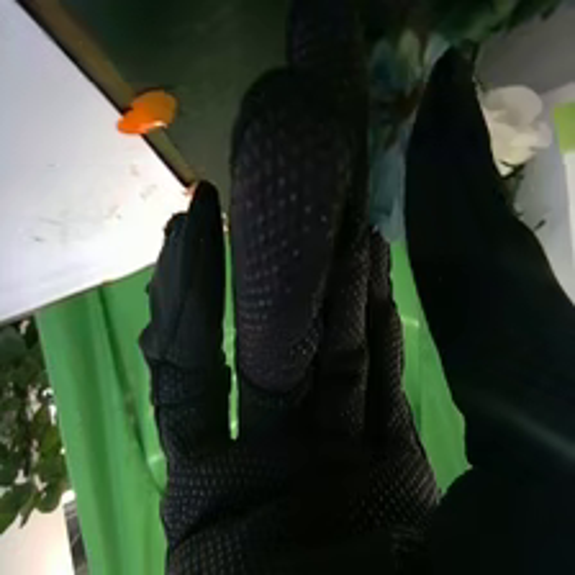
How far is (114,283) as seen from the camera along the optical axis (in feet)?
4.01

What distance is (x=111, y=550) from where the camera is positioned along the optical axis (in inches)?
48.22

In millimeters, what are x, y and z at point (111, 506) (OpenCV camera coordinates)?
(-764, 532, 1228)

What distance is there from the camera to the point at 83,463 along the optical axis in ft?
3.97

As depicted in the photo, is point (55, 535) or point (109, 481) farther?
point (55, 535)

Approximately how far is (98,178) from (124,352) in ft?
4.20

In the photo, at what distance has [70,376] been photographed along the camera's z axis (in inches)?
47.41

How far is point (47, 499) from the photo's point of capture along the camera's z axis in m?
2.53

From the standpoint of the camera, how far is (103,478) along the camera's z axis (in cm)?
122.4

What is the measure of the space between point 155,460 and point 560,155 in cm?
311.2

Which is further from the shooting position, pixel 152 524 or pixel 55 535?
pixel 55 535

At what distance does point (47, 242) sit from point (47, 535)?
12.132 ft

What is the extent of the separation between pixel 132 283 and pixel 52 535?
8.939 feet

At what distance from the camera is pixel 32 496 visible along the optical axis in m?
2.43

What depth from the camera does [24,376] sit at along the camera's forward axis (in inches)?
92.41

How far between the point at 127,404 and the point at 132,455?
0.13m

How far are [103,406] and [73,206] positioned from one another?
4.322ft

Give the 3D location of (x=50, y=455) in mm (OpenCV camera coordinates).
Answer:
(-2115, 842, 2529)

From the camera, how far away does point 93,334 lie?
1222 mm

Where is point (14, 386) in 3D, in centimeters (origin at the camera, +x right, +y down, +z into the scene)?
(-221.9, 45.5, 231.2)

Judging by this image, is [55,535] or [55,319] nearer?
[55,319]
